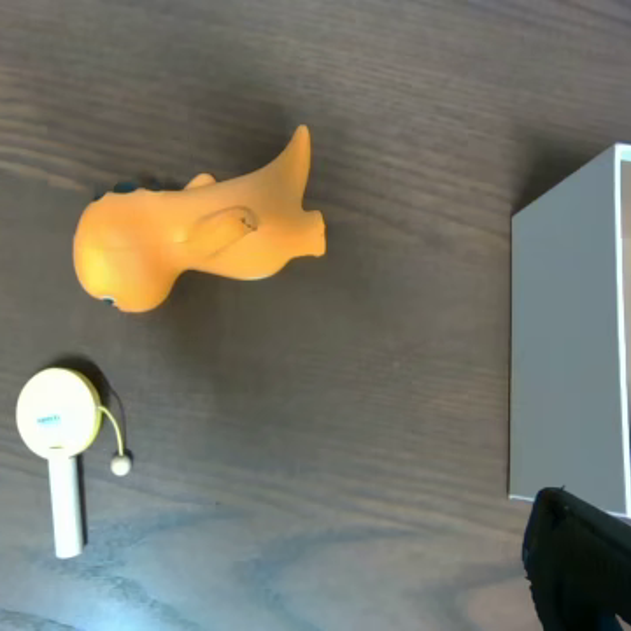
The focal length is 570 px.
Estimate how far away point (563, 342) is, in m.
0.311
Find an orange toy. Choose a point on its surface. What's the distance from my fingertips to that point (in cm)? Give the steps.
Where the fingertips would meet: pixel (242, 517), depth ≈ 9.5 cm
Orange toy: pixel (226, 228), depth ≈ 28.8 cm
Ahead = object depth − fingertip depth = 28.8 − 9.5 = 19.3 cm
Right of the fingertips ≈ -1.0 cm
Down from the fingertips ≈ -7.8 cm
Straight-line distance = √(ahead² + right² + down²) = √(19.3² + (-1.0)² + (-7.8)²) = 20.8 cm
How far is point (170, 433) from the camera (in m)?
0.337
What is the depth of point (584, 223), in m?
0.305
